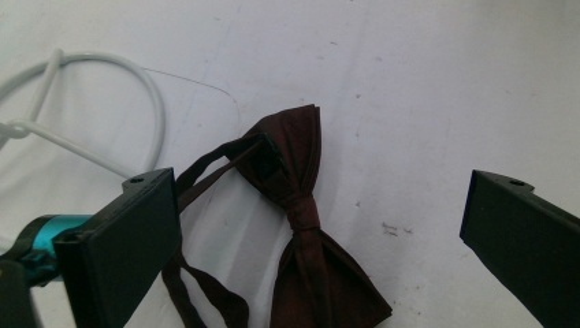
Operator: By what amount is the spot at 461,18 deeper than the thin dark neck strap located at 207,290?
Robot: 0.050 m.
